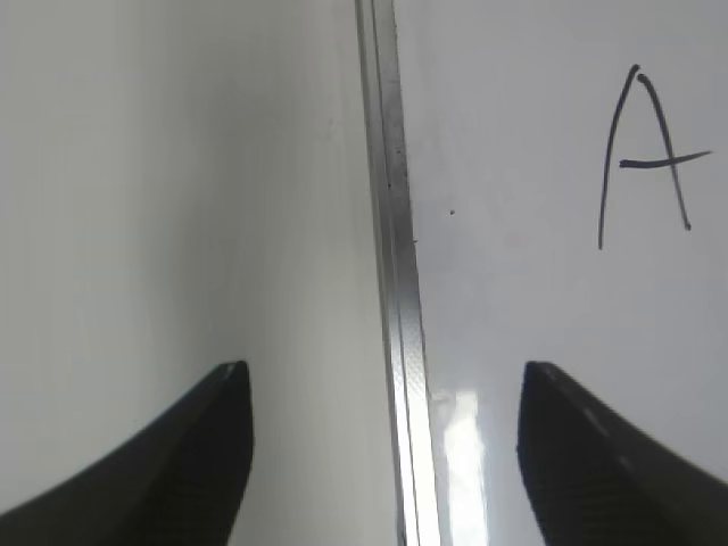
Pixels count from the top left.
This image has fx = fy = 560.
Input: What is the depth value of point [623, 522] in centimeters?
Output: Approximately 8.5 cm
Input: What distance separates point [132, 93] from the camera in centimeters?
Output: Approximately 31.8 cm
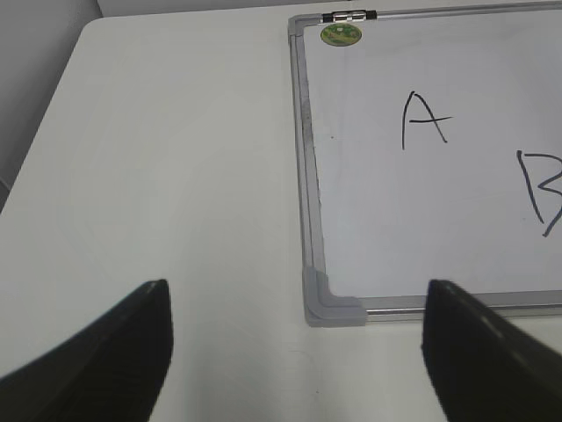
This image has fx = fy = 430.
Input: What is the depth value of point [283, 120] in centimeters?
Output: Approximately 52.6 cm
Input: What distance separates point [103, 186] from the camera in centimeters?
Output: Approximately 47.4 cm
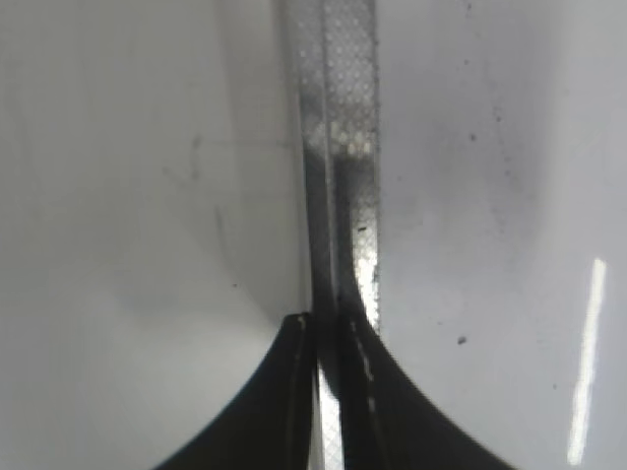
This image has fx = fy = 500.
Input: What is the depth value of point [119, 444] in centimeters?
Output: Approximately 14.5 cm
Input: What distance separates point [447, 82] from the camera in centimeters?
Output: Approximately 10.7 cm
